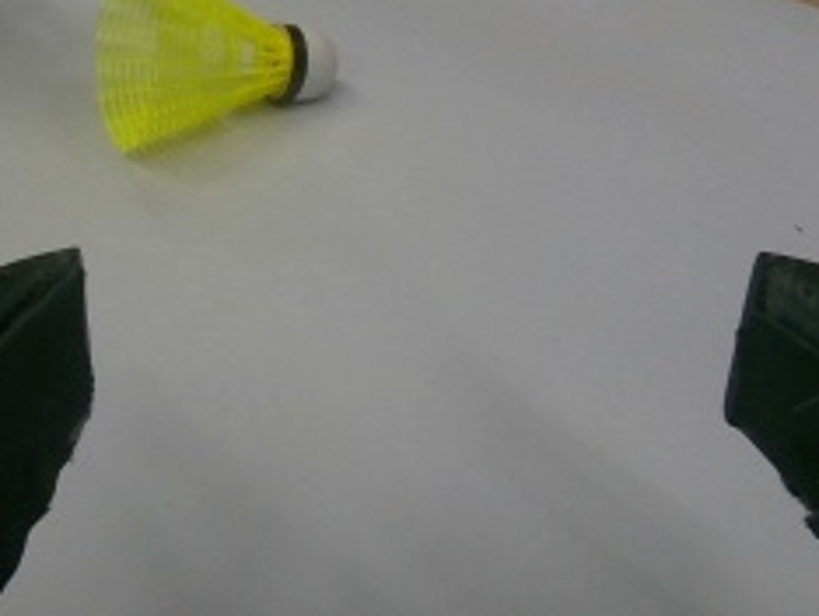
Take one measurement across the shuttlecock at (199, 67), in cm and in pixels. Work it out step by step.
Physical span: about 5.1 cm
Opposite edges: (163, 142), (231, 4)
Apparent span = sqrt((231 - 163)^2 + (142 - 4)^2) = 154 px
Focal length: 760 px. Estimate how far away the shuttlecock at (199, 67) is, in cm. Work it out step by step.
Depth = focal length * physical span / apparent span = 760 * 5.1 / 154 = 25.2 cm
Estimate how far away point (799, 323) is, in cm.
8.0
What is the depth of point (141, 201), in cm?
23.7
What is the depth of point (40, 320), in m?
0.077
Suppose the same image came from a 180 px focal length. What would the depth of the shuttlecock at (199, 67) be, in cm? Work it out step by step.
Depth = focal length * physical span / apparent span = 180 * 5.1 / 154 = 6.0 cm
